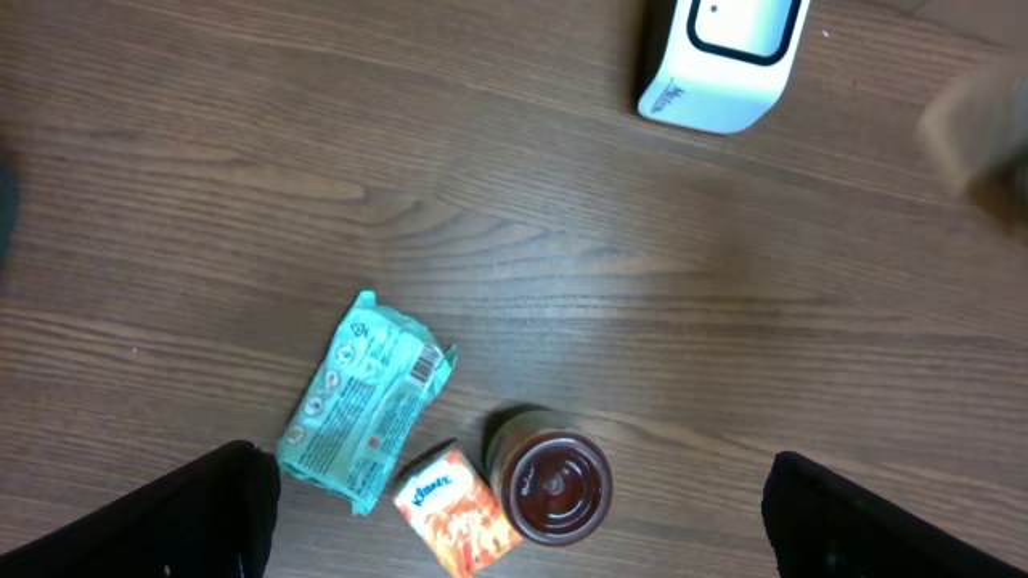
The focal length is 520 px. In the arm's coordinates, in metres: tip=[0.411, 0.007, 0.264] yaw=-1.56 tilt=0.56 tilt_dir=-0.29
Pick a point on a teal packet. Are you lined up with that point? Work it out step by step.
Teal packet: at (387, 366)
Where the gripper would land: (443, 369)
Offset right in the picture ≈ -0.035 m
Offset up in the picture ≈ 0.001 m
Picture right, in the arm's axes = (cos(yaw), sin(yaw)) = (cos(-1.56), sin(-1.56)) = (0.011, -1.000)
Picture up, in the arm's axes = (-sin(yaw), cos(yaw)) = (1.000, 0.011)
Move = offset right × picture right + offset up × picture up = -0.035 × (0.011, -1.000) + 0.001 × (1.000, 0.011) = (0.001, 0.035) m
New position = tip + move = (0.411, 0.007) + (0.001, 0.035) = (0.412, 0.042) m
Length of the move = √(0.001² + 0.035²) = 0.035 m
Lined up (within 0.02 m)? 0.035 ≥ 0.02, so no
